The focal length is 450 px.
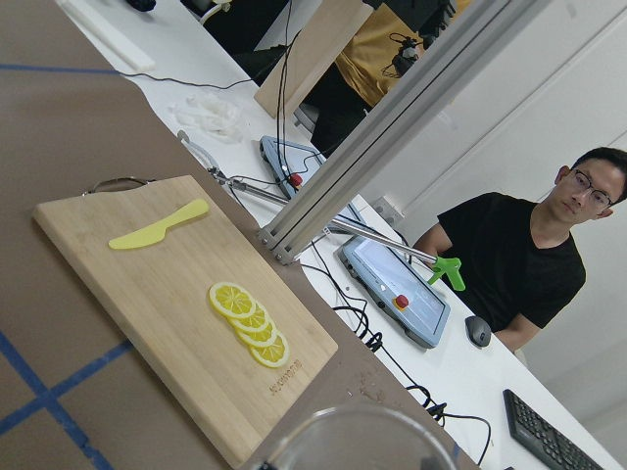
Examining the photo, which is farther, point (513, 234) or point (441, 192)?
point (441, 192)

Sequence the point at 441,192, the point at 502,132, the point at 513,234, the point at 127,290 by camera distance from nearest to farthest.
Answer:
the point at 127,290
the point at 513,234
the point at 502,132
the point at 441,192

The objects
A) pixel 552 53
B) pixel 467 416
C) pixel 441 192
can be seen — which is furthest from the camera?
pixel 441 192

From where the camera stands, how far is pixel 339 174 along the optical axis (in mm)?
606

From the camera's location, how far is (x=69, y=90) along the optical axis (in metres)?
0.643

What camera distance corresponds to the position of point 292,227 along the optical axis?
0.660m

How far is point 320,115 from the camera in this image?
1.610 m

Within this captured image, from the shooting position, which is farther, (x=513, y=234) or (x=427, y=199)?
(x=427, y=199)

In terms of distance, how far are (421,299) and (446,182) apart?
4.862 ft

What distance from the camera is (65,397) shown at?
377mm

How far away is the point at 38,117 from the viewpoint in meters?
0.570

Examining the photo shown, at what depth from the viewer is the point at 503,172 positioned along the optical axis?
2.325 m

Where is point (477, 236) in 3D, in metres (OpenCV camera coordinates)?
(0.554, 0.010, 1.540)

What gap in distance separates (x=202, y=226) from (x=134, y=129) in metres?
0.204

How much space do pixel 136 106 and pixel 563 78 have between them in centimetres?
206.8

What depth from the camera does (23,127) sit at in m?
0.542

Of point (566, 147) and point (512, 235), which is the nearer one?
point (512, 235)

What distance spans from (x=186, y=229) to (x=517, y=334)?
1.307 metres

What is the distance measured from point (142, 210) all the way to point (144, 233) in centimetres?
4.2

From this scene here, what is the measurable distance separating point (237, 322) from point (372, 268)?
56.7cm

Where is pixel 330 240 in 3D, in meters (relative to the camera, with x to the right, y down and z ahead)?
(0.038, 0.016, 1.064)

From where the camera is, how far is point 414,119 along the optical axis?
1.801 feet

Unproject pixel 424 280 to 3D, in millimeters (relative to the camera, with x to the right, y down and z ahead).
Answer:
(285, 122, 1173)
